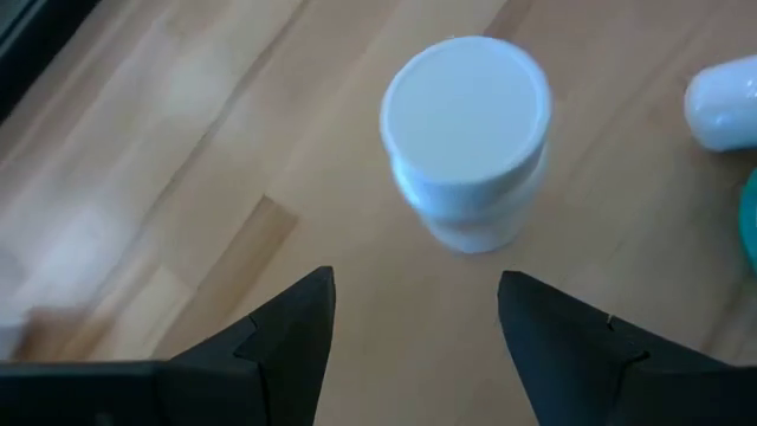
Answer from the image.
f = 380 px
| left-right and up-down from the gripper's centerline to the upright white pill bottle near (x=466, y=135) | right by 0.7 cm, then up by 4.4 cm |
